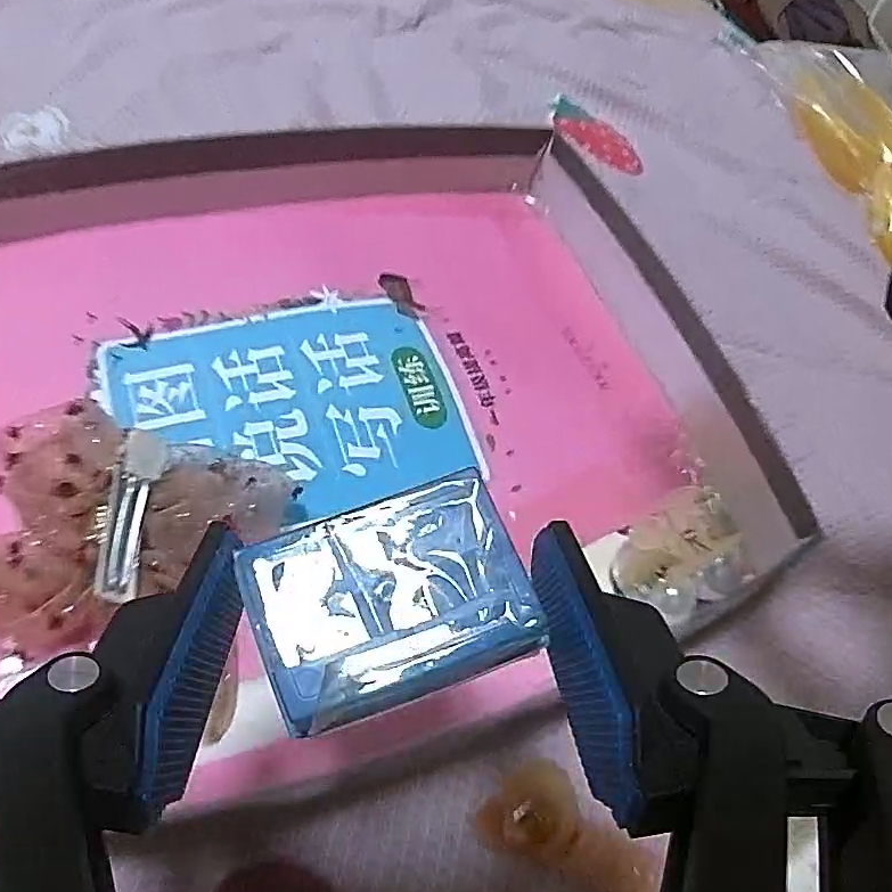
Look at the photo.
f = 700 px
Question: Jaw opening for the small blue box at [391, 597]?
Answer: Around 4.1 cm, I'd say.

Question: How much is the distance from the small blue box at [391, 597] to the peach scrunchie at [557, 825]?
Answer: Somewhere around 11.8 cm.

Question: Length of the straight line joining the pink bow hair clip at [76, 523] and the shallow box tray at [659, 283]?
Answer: Around 24.2 cm, point to point.

